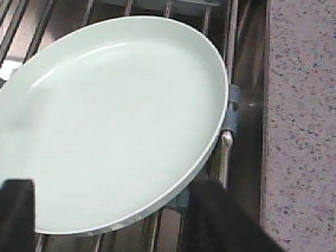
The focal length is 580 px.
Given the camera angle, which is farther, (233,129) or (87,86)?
(87,86)

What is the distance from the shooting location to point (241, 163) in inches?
13.03

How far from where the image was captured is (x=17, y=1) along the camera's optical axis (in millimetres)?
477

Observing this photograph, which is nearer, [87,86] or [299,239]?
[299,239]

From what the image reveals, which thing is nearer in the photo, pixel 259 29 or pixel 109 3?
pixel 259 29

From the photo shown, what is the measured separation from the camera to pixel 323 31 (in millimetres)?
378

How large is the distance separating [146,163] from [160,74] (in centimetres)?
7.1

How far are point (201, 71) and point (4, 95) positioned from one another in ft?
0.461

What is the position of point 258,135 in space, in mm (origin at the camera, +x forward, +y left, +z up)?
(335, -51, -5)

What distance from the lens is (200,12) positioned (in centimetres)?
47.8

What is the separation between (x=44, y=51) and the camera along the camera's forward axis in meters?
0.421

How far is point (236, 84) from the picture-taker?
15.04 inches

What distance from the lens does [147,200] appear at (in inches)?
12.53

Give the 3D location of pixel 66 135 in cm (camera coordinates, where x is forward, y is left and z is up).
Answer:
(38.4, 6.7, -0.6)

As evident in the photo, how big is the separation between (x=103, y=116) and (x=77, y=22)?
0.438 ft

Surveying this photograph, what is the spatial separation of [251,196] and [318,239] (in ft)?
0.131

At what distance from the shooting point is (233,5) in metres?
0.426
